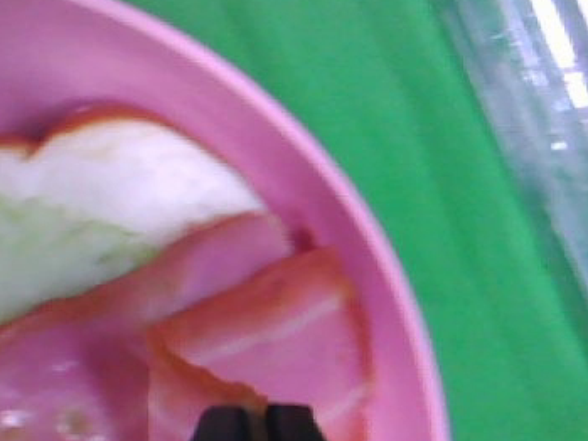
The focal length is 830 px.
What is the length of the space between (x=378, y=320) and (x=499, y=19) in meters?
0.106

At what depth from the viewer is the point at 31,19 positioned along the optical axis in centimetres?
16.2

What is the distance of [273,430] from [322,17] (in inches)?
5.53

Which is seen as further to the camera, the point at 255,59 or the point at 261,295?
the point at 255,59

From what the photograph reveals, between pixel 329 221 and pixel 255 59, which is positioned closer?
pixel 329 221

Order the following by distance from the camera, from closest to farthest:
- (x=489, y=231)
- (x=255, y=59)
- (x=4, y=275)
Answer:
(x=4, y=275) → (x=255, y=59) → (x=489, y=231)

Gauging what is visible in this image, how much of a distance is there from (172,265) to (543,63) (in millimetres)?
137

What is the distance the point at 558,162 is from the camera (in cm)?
24.2

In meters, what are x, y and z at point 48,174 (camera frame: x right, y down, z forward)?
(-0.048, -0.009, 0.160)

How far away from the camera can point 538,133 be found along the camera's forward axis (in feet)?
0.803

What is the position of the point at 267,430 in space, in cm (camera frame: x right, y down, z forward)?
(-0.3, 2.7, 10.7)

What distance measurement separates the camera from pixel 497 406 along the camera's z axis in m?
0.242

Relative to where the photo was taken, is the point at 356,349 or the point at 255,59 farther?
the point at 255,59

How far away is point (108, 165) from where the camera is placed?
0.546 feet

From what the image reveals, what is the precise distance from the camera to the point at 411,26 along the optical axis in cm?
23.4

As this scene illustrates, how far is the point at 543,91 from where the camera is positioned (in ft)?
0.800

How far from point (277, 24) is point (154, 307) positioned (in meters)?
0.089

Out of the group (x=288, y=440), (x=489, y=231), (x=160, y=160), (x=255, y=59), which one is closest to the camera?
(x=288, y=440)

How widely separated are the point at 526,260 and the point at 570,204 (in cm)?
2.0

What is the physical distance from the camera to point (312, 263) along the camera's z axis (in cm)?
18.2

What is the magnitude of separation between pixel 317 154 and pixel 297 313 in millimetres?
35

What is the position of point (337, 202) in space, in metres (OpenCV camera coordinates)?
(0.010, -0.004, 0.183)

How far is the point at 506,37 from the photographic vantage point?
24.7 cm
